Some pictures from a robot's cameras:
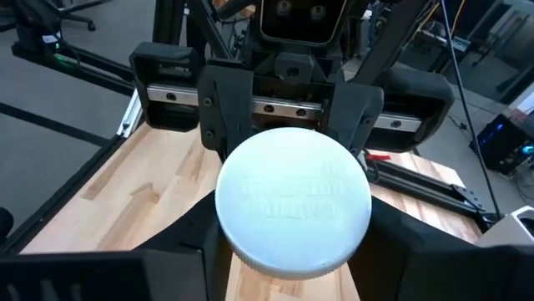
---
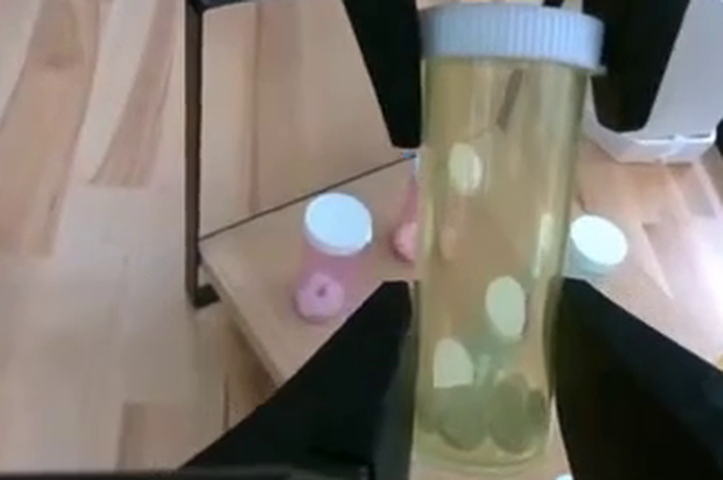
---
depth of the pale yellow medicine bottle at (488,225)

Depth: 0.092m.

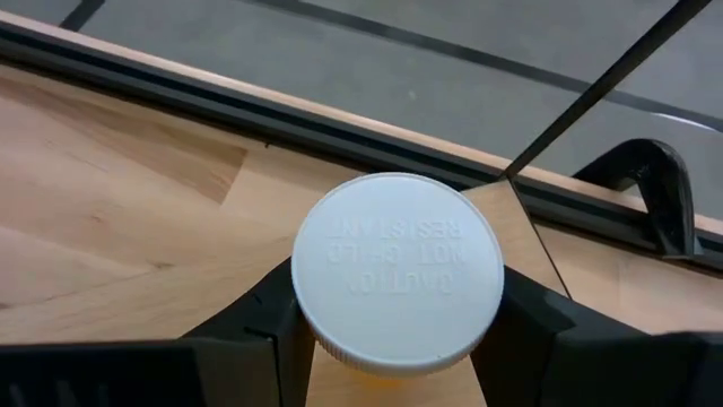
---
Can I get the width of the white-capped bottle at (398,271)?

I'd estimate 0.041m.

